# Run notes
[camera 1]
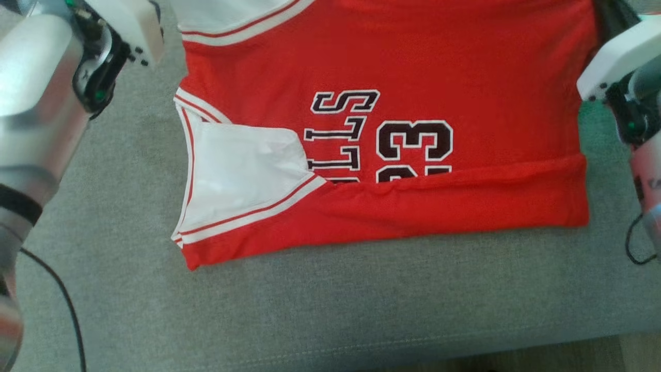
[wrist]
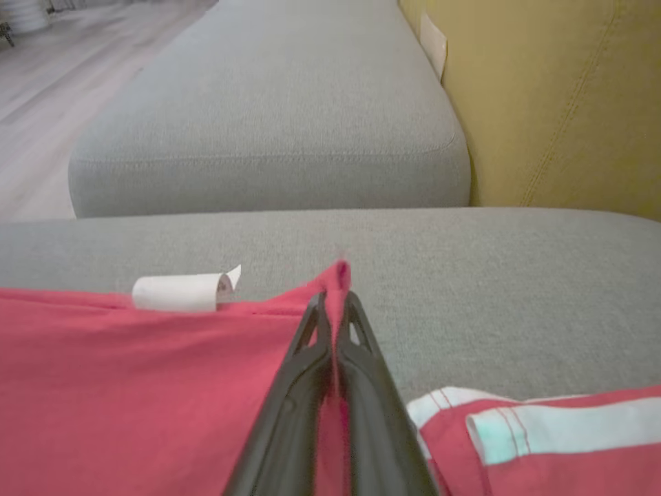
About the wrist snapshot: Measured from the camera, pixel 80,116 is 136.5 cm away.
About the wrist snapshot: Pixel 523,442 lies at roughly 11.5 cm from the camera.
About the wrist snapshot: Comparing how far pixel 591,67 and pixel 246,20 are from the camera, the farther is pixel 246,20.
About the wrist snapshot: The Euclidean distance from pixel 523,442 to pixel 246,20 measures 92.2 cm.
